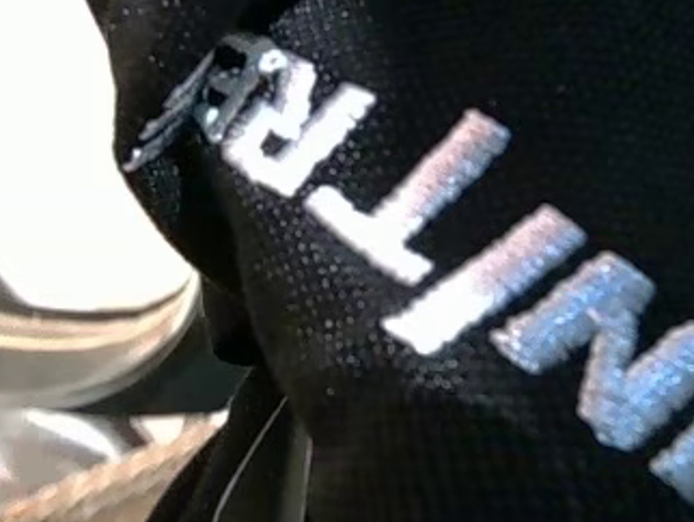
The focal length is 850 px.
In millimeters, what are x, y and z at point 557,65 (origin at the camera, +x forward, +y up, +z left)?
(69, 16, -17)

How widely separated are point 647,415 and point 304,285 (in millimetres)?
30

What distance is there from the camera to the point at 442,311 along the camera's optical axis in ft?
0.22

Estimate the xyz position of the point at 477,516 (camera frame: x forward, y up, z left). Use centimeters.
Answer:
(6.4, -1.9, -1.0)

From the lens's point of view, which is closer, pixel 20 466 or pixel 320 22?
pixel 320 22

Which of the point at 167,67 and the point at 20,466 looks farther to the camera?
the point at 20,466

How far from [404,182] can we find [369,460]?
2.3cm

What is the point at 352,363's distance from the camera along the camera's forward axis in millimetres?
70

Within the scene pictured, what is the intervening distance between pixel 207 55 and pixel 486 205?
0.03m

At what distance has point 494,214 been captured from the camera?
0.222ft

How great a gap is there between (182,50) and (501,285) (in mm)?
35

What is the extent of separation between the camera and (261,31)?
0.08 metres

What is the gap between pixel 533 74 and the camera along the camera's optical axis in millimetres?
69

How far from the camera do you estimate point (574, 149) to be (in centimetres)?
6.7

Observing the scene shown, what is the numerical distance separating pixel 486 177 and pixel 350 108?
0.01 m

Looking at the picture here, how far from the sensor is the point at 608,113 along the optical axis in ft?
0.22

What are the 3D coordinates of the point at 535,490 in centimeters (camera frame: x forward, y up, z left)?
(6.3, -1.7, -1.4)

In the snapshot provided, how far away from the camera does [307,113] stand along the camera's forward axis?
7.5 cm

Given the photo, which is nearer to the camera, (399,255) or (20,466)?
(399,255)

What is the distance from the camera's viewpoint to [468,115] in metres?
0.07
